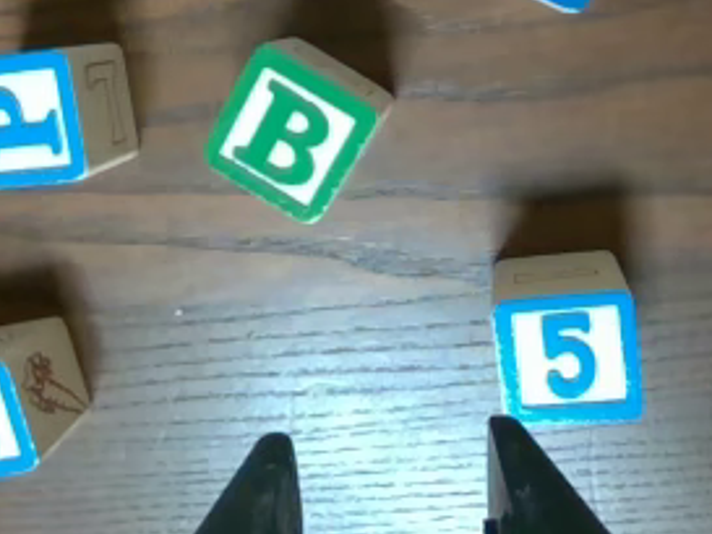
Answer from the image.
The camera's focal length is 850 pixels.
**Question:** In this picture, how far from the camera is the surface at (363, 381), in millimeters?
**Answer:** Around 229 millimeters.

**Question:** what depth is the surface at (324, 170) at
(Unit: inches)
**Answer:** Approximately 7.1 inches.

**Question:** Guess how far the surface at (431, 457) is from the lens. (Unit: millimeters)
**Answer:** About 232 millimeters.

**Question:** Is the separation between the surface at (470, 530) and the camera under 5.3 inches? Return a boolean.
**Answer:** false

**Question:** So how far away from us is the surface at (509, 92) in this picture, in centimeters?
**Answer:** 20.0 centimeters from the camera.

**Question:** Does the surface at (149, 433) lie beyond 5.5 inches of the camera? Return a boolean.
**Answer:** true

